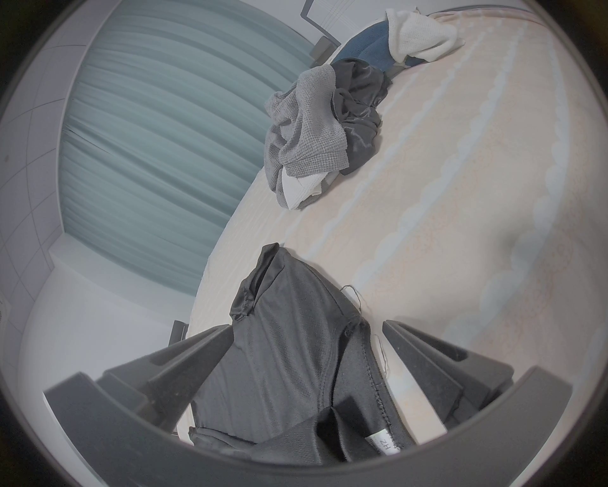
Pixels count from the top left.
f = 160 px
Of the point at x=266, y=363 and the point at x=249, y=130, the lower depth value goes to the point at x=266, y=363.
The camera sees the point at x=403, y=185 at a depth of 129 mm.
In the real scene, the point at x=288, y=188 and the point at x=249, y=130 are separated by 1296 mm, point to point.
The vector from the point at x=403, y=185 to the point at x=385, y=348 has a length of 132 mm.
